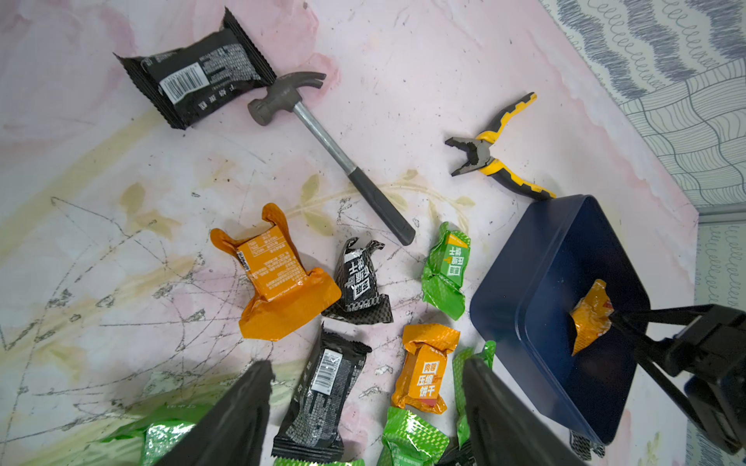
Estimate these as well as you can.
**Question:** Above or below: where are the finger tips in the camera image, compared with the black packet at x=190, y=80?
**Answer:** Below.

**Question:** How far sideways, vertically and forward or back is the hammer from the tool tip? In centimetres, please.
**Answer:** 6.3 cm to the left, 8.0 cm up, 15.6 cm forward.

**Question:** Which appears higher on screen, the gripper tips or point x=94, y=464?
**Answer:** The gripper tips.

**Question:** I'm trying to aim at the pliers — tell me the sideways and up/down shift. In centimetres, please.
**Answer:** 12.5 cm to the right, 1.8 cm up.

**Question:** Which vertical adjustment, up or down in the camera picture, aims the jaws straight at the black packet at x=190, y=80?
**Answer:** Up.

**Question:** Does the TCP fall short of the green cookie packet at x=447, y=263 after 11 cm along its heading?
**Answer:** Yes.

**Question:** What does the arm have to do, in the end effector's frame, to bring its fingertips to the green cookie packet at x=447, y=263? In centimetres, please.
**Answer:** 7.4 cm to the right, 5.1 cm down, 14.1 cm forward.

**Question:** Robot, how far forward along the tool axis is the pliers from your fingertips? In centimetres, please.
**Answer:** 22.0 cm.

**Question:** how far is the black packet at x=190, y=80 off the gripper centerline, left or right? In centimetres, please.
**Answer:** 11.2 cm to the left.

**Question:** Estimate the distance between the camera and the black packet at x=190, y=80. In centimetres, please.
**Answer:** 16.5 cm.

